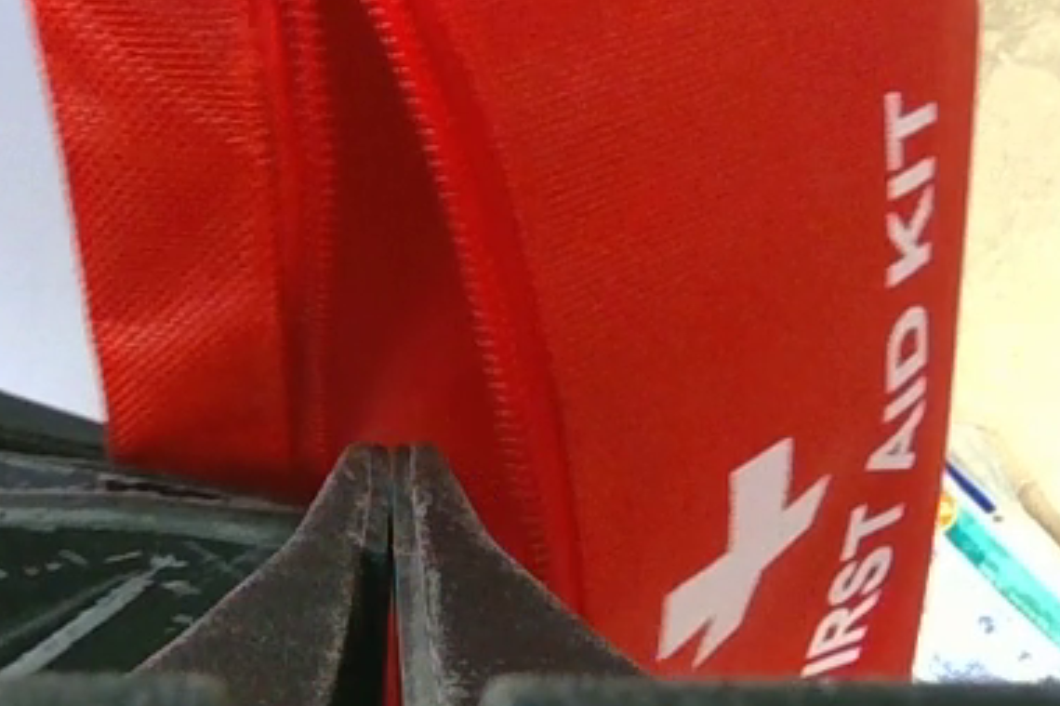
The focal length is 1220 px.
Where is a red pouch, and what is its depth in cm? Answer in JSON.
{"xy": [517, 135], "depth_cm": 12.9}
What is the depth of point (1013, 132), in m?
0.333
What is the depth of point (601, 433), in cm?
14.5
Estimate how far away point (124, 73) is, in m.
0.122
